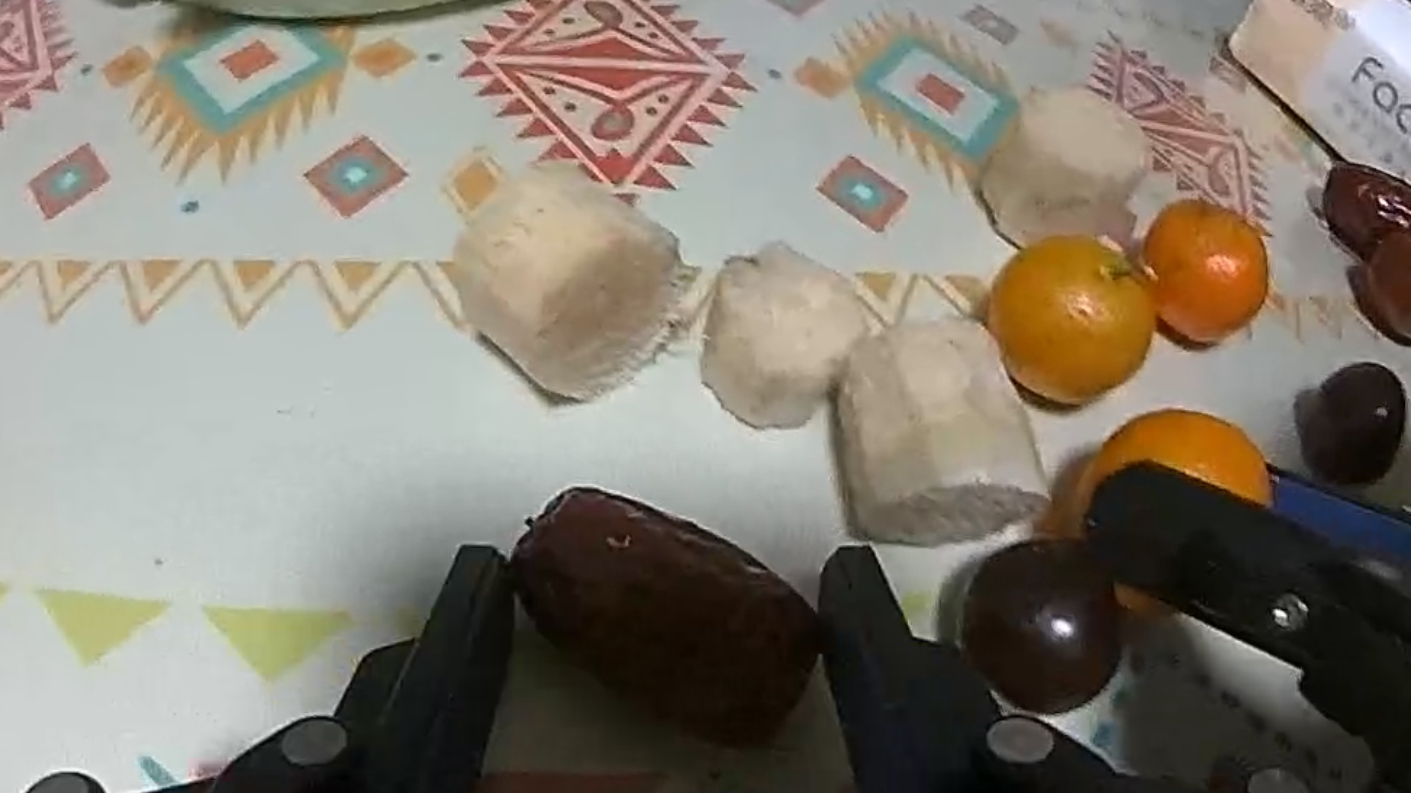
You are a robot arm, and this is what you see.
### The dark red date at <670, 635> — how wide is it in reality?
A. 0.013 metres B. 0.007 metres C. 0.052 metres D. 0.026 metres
D

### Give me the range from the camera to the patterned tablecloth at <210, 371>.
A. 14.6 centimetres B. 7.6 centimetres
A

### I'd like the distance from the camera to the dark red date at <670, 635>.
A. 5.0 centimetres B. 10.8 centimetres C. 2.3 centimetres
B

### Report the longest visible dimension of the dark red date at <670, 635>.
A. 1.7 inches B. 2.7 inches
A

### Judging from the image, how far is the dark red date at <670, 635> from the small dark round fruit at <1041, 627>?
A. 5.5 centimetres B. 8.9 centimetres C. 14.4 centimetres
A

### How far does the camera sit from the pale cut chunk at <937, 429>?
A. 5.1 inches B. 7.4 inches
A

